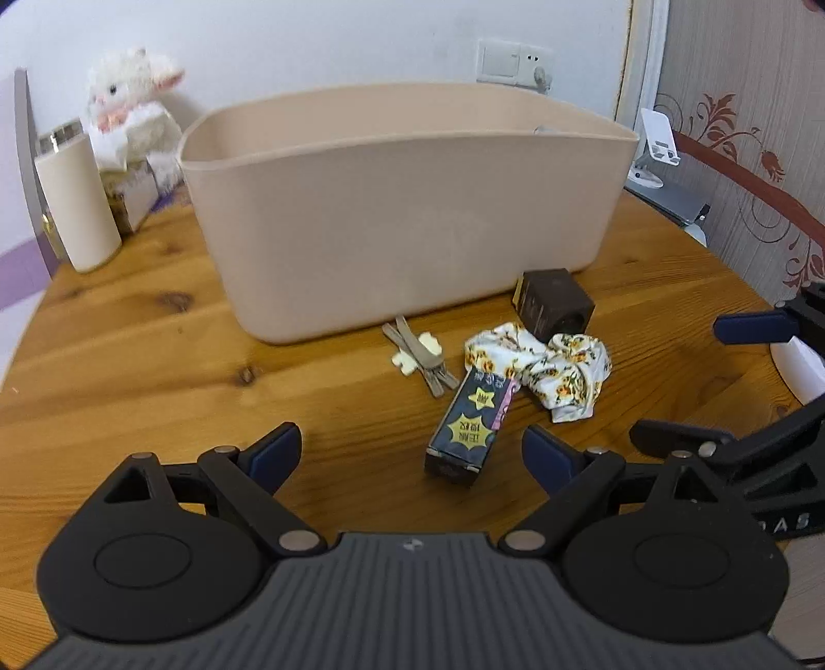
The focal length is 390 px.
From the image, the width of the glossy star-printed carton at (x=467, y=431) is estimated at 2.5 cm.
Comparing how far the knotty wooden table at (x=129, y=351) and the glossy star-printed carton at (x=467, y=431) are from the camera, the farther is the knotty wooden table.
